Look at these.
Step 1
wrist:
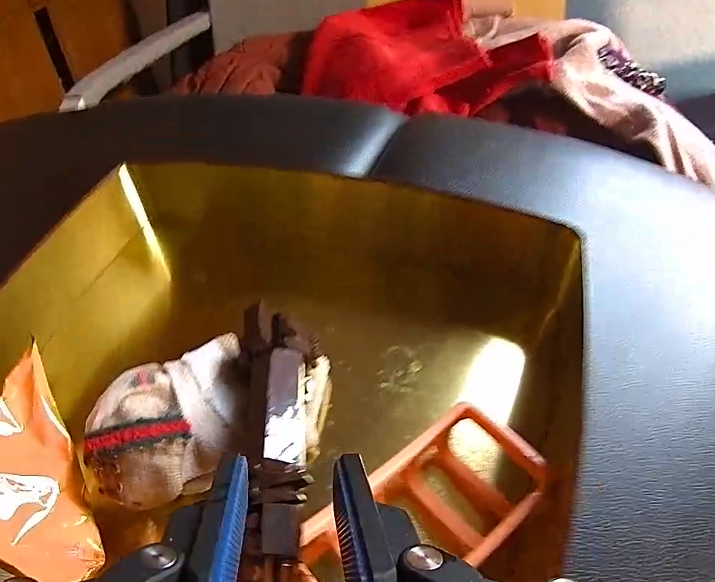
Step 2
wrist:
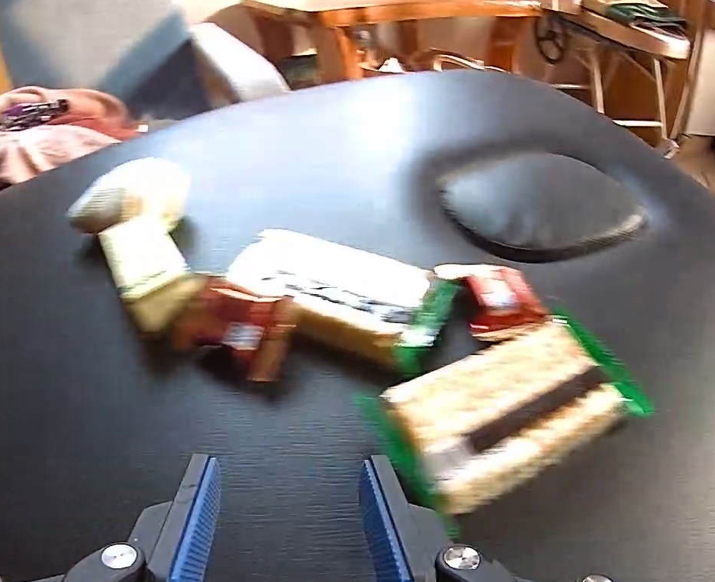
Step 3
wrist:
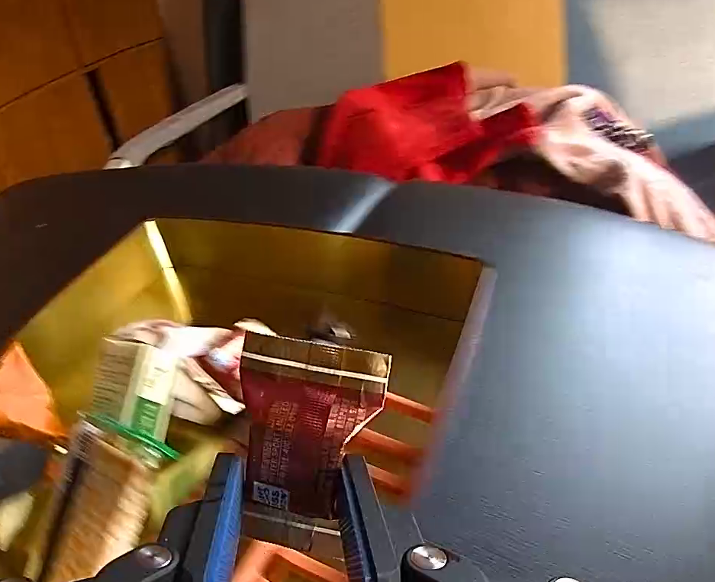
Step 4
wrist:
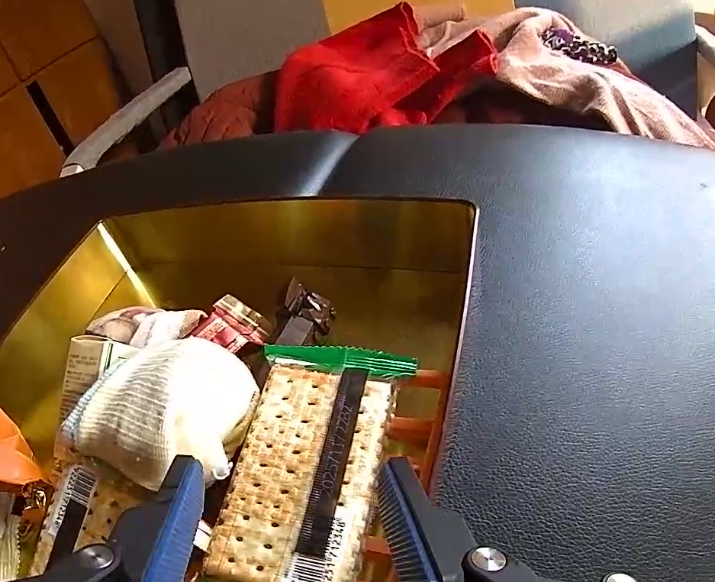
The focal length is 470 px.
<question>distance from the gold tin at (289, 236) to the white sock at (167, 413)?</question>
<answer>16.9 centimetres</answer>
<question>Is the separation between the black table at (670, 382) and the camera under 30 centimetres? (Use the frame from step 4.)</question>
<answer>yes</answer>
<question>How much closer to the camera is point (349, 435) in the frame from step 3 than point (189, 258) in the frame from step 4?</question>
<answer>21.5 centimetres</answer>
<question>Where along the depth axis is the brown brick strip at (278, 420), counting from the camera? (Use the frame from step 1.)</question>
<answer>14.2 centimetres</answer>
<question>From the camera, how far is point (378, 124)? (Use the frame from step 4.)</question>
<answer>58.8 centimetres</answer>
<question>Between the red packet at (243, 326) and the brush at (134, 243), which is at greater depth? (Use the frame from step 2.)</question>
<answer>the brush</answer>
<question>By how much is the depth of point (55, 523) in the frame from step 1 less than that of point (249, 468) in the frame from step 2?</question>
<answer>5.4 centimetres</answer>
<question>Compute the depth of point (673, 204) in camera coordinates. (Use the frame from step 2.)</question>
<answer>30.8 centimetres</answer>
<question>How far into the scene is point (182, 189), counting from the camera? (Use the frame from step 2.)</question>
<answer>28.8 centimetres</answer>
